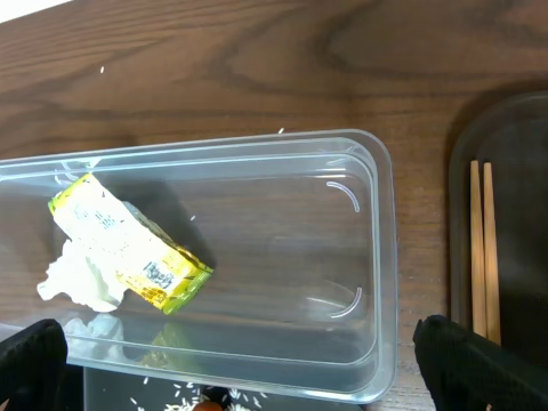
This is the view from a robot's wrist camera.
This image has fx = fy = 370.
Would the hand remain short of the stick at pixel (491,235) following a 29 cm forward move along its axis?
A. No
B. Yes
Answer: A.
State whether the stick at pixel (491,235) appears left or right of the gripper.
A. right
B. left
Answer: A.
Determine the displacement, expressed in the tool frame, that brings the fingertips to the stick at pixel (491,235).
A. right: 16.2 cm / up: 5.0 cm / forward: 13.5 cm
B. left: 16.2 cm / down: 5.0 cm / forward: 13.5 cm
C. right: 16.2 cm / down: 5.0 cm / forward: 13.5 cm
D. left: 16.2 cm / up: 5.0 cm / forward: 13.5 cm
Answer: C.
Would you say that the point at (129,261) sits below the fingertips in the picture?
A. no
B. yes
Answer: A.
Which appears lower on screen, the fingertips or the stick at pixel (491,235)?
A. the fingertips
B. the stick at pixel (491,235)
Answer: A.
